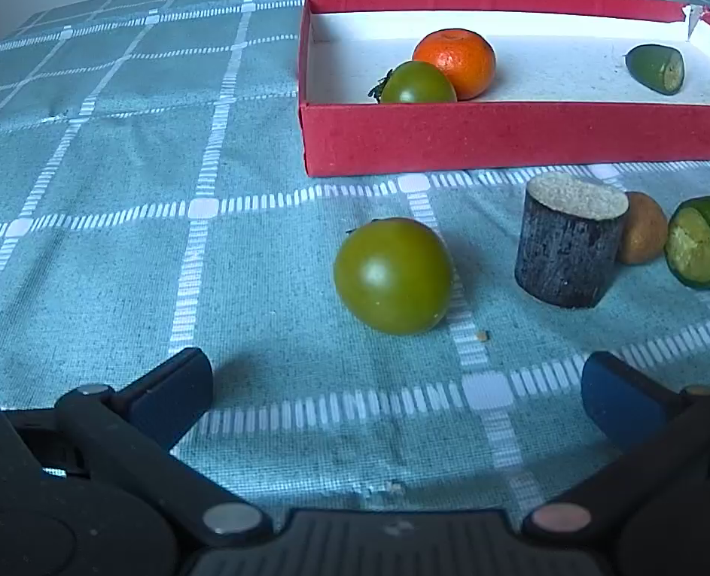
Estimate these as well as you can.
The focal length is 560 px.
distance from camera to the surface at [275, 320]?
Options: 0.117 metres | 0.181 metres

0.181 metres

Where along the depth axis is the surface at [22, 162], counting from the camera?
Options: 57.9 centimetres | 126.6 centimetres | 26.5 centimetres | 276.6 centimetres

26.5 centimetres

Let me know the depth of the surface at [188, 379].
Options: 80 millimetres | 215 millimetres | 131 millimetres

131 millimetres

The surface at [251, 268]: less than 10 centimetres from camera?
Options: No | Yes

No

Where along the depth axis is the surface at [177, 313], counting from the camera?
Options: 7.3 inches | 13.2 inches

7.3 inches

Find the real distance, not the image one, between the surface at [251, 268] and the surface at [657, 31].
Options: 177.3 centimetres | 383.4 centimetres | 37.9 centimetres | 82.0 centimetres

37.9 centimetres

